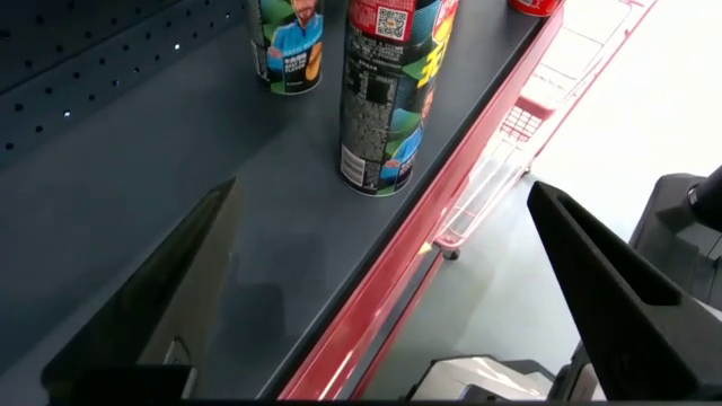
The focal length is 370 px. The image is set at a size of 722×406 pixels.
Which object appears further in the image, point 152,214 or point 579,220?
point 152,214

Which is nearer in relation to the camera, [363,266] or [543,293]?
[363,266]

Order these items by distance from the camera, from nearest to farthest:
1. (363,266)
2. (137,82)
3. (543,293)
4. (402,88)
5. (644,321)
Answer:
(644,321), (402,88), (363,266), (137,82), (543,293)

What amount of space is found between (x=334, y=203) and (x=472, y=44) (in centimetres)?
28.9

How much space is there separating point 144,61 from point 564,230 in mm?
403

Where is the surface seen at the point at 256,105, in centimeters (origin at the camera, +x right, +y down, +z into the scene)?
(-10.2, -10.4, 36.7)

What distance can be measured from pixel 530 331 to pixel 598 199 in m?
0.72

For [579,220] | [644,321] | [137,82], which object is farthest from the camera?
[137,82]

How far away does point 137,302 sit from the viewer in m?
0.08

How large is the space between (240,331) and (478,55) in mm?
394

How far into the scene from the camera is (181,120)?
1.149ft

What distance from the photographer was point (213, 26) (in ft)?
1.35

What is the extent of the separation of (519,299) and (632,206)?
717mm

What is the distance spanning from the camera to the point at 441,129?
1.197 feet

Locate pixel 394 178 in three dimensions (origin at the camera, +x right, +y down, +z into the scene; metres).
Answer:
(0.028, -0.026, 0.301)

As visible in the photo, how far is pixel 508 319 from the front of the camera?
4.132 feet

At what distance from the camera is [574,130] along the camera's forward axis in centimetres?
184.4

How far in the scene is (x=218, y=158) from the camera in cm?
32.8

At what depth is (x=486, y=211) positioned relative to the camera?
132.0cm

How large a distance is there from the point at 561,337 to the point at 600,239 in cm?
138.7

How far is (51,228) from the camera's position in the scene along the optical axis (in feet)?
0.92

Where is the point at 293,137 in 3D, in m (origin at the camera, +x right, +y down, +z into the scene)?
(-0.061, -0.069, 0.348)

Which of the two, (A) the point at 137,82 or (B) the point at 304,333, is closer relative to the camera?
(B) the point at 304,333
